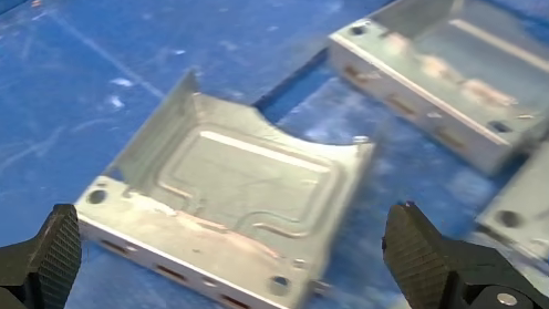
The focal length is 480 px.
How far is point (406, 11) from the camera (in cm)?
28.1
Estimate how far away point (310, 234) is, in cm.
21.0
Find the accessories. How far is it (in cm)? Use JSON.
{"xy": [225, 222], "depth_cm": 22.4}
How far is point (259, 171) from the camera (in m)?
0.239
